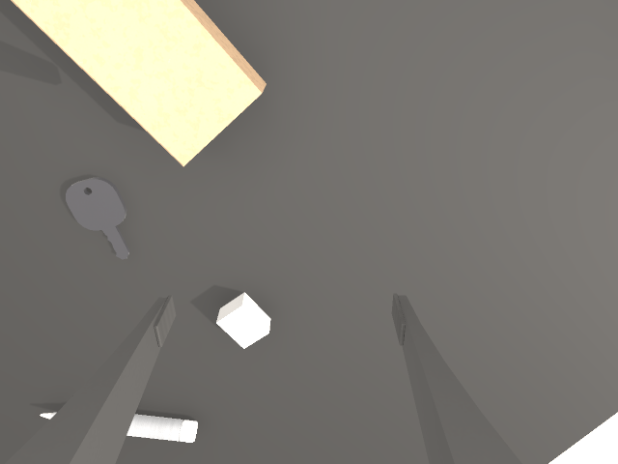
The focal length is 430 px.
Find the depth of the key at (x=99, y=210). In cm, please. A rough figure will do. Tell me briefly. Close to 22cm.
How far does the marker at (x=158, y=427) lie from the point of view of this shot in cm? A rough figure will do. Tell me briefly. About 28cm.
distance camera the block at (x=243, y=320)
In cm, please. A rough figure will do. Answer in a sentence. The depth is 24cm.
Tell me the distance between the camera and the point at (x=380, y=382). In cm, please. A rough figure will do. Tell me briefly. Around 28cm.
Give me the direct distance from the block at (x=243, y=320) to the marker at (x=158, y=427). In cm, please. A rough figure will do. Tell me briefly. About 11cm apart.
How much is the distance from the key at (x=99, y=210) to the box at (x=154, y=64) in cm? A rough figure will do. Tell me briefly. Close to 9cm.
